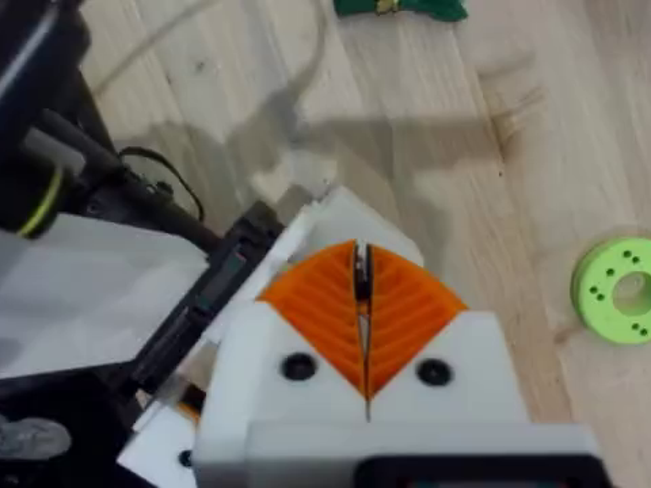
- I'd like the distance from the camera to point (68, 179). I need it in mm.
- 119 millimeters
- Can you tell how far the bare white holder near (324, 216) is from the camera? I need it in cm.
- 21.7 centimeters
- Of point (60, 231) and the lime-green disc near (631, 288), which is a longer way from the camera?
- The lime-green disc near (631, 288)
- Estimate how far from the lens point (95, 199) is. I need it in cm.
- 21.3 centimeters
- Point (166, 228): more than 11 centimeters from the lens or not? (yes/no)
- Yes
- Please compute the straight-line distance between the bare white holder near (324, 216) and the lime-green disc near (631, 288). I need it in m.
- 0.320 meters
